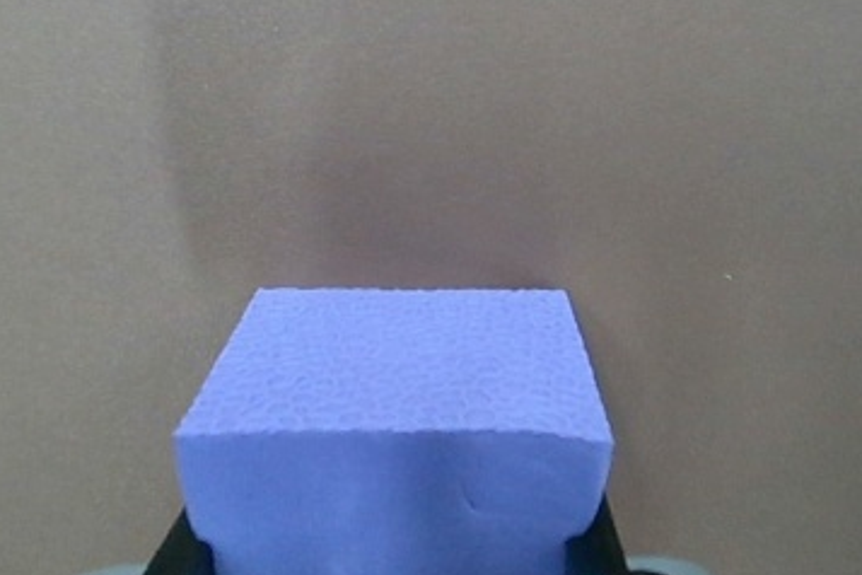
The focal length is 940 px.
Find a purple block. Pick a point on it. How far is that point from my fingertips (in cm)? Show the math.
Where the fingertips would meet: at (400, 508), depth ≈ 16.4 cm
Purple block: at (394, 452), depth ≈ 12.6 cm
Forward = object depth - fingertip depth = 12.6 - 16.4 = -3.8 cm
Right of the fingertips ≈ 0.2 cm
Down from the fingertips ≈ -2.1 cm
Total distance = √(forward² + right² + down²) = √((-3.8)² + 0.2² + (-2.1)²) = 4.3 cm
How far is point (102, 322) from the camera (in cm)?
18.4
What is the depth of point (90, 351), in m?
0.185
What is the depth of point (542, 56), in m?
0.177
